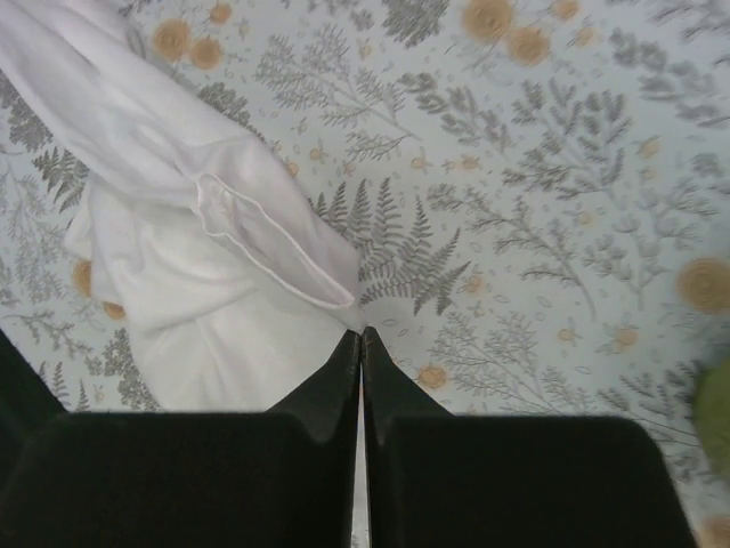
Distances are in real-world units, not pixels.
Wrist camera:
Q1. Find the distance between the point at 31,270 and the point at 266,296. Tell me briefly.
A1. 0.261 m

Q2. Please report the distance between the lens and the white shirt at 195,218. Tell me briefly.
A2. Estimated at 0.384 m.

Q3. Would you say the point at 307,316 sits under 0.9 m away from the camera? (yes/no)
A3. Yes.

